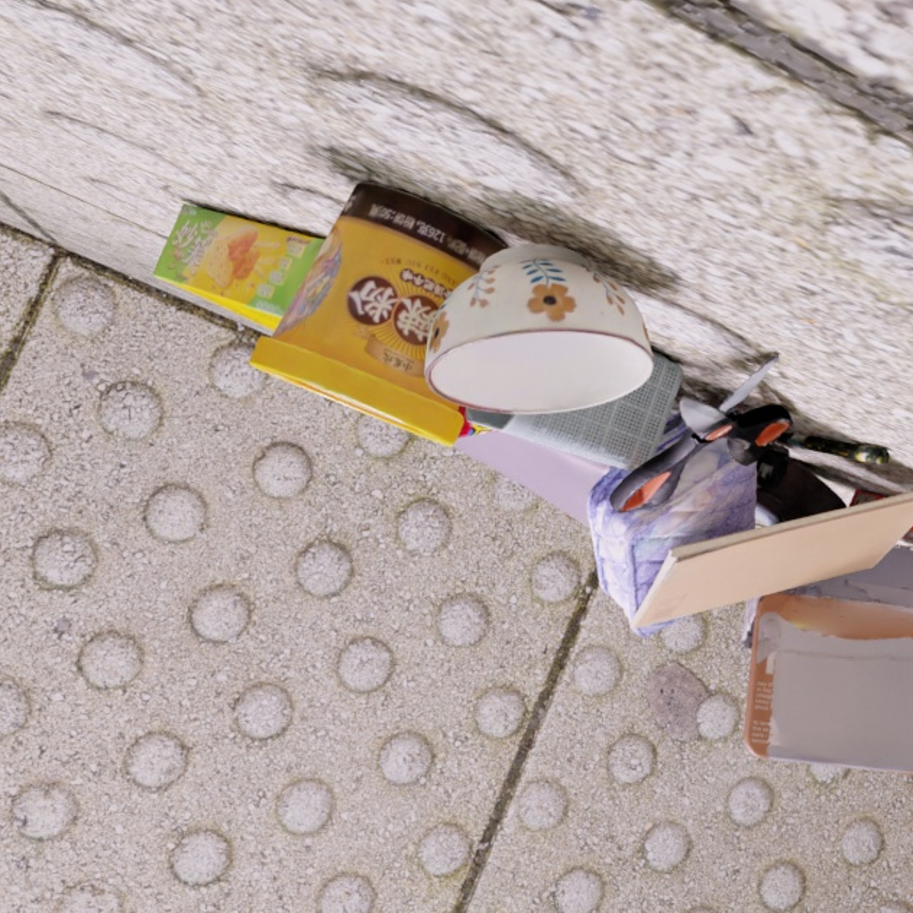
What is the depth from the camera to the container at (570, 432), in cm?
89.1
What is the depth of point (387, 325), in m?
0.673
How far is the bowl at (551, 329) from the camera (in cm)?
67.0
